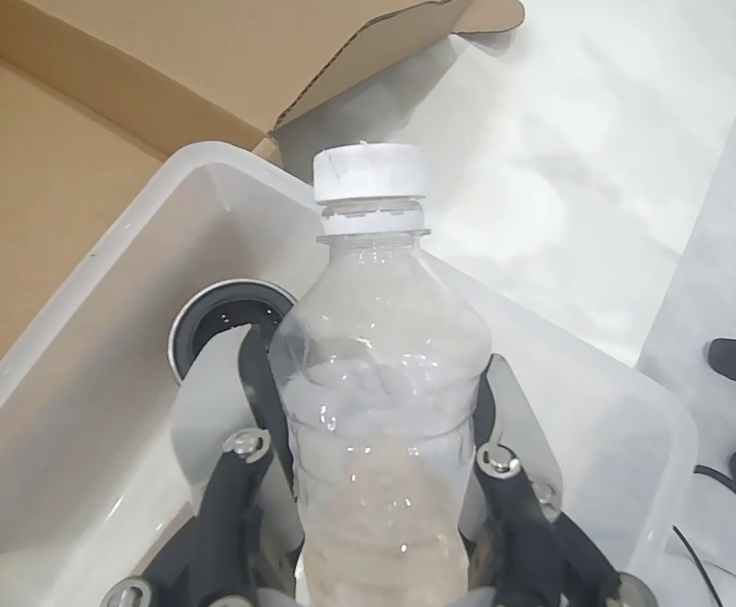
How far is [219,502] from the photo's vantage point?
0.078 meters

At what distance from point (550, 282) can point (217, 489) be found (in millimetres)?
222

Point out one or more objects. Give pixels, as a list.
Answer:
- clear plastic bin [641, 396]
- clear plastic bottle [379, 318]

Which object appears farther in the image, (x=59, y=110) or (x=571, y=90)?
(x=571, y=90)

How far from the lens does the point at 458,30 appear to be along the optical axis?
1.012 feet

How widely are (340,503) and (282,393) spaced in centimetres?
3.4

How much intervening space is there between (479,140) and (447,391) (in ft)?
0.743

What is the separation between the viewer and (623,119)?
29.7 centimetres

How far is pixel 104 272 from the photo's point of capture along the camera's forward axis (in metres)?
0.131

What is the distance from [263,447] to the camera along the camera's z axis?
0.297 ft

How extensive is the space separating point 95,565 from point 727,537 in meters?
1.219

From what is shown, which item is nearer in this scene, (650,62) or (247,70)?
(247,70)

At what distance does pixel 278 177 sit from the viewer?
0.147 metres

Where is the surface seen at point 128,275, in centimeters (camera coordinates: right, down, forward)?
(-8.3, -1.0, 14.1)

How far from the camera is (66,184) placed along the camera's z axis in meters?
0.248

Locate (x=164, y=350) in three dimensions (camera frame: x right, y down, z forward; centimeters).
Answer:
(-9.2, 2.1, 17.9)

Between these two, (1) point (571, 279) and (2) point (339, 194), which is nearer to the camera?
(2) point (339, 194)

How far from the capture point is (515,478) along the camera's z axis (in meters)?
0.084
